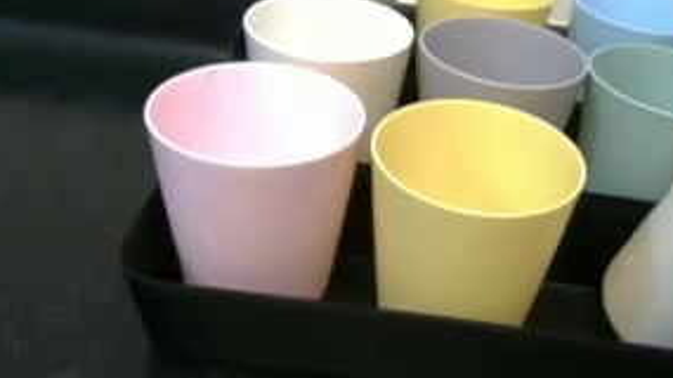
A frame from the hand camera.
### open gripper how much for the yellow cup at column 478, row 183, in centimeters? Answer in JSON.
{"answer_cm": 6.8}

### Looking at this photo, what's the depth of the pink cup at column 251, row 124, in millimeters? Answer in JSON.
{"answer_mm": 310}

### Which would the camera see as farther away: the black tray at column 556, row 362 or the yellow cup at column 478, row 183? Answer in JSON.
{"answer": "yellow cup"}

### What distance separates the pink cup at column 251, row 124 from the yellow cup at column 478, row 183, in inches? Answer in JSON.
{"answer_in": 3.8}

